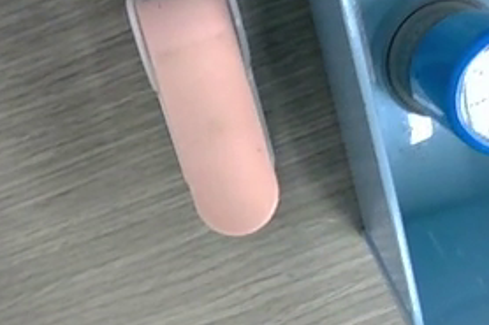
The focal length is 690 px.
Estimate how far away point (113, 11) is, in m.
0.194
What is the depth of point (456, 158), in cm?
21.1
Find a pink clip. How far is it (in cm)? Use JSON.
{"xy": [204, 104], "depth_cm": 16.9}
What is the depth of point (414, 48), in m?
0.165
